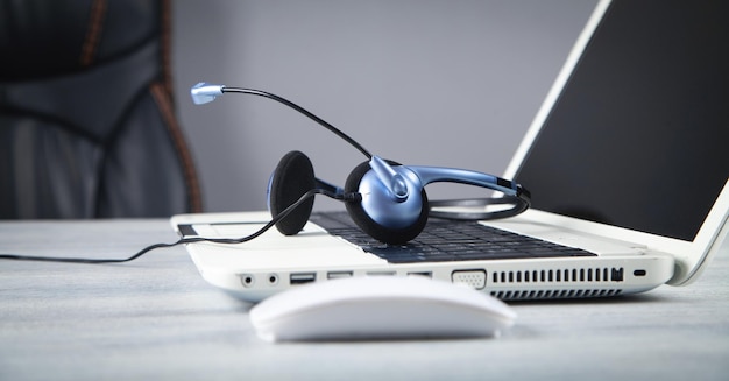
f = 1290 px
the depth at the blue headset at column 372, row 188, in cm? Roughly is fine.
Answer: 72cm
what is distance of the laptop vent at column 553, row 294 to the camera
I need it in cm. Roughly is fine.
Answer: 68cm
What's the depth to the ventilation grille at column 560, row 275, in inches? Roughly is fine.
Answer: 26in
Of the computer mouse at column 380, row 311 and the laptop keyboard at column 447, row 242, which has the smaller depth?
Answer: The computer mouse
